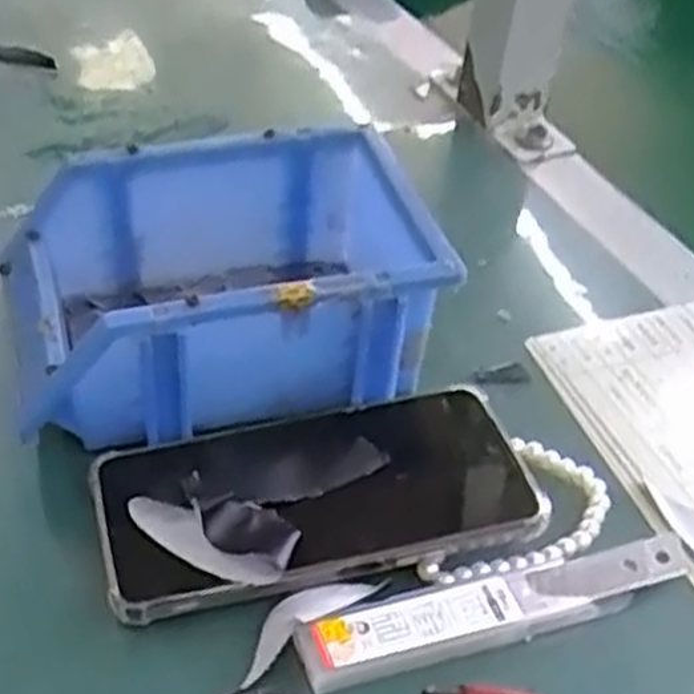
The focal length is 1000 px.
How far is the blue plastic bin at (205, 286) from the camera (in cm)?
43.7
